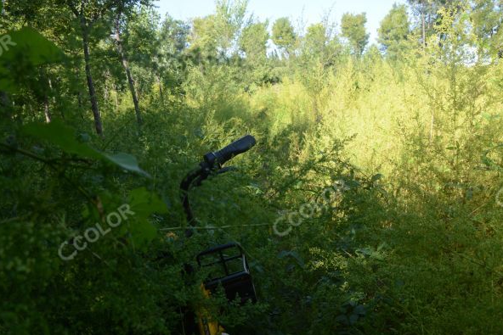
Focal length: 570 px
What's the distance from my viewpoint to the black handlebar grip? -> Roughly 1046mm from the viewpoint.
